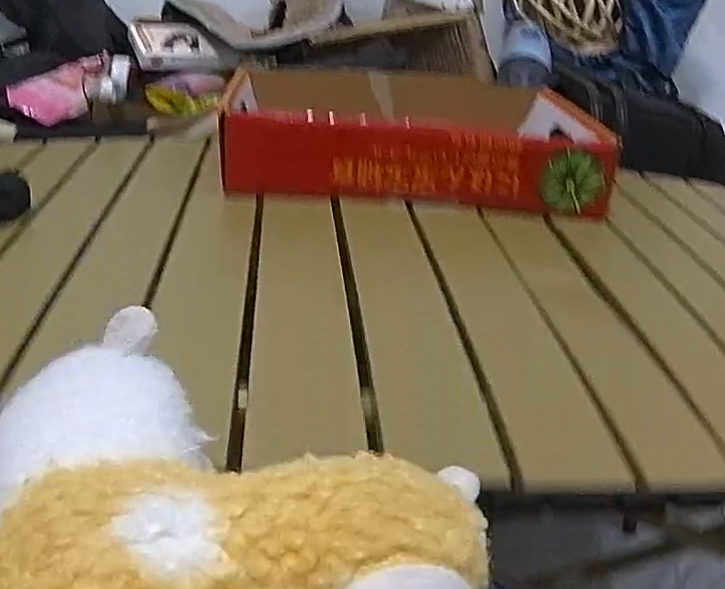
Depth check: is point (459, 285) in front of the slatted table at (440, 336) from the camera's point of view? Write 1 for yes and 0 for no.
0
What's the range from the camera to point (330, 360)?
381 mm.
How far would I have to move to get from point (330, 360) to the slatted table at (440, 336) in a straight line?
70 mm.
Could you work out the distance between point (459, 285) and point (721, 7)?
1230 mm.
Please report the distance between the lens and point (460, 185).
608 mm.
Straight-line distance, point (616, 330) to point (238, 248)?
256 mm.
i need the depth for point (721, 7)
1317 mm.
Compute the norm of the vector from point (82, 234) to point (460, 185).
301 mm.
